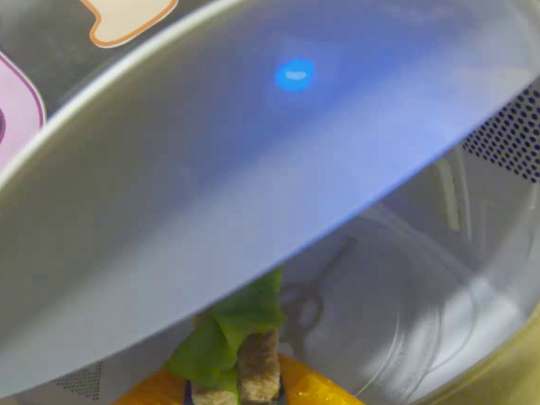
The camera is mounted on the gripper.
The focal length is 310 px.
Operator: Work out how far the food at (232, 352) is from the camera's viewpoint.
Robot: About 0.093 metres from the camera.
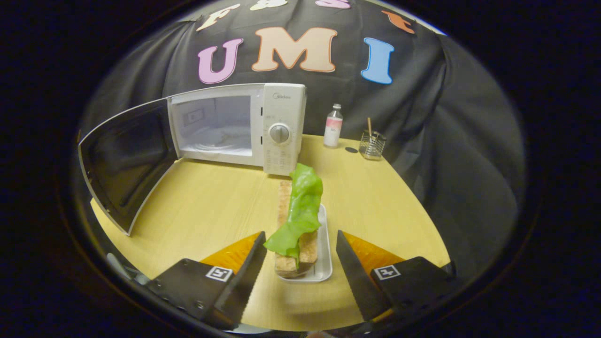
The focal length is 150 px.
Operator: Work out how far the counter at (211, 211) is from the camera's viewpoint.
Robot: About 0.263 metres from the camera.
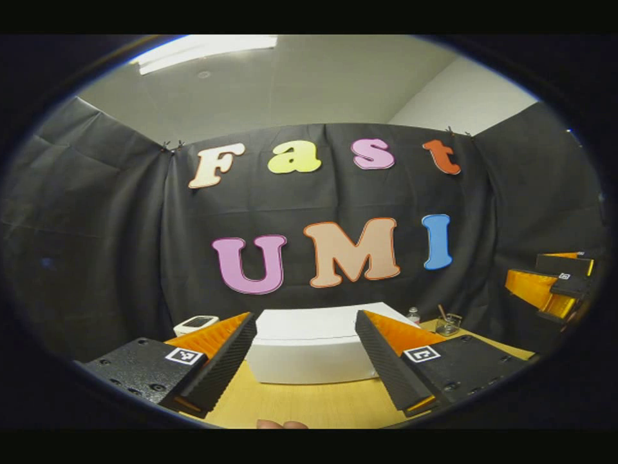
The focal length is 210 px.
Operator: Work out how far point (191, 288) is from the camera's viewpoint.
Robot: About 0.633 metres from the camera.
